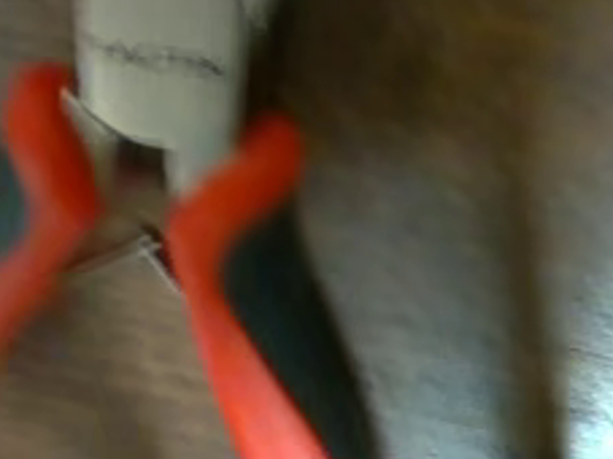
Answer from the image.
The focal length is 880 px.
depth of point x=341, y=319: 8.8 cm
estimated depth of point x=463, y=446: 9.3 cm
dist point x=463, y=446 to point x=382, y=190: 3.1 cm
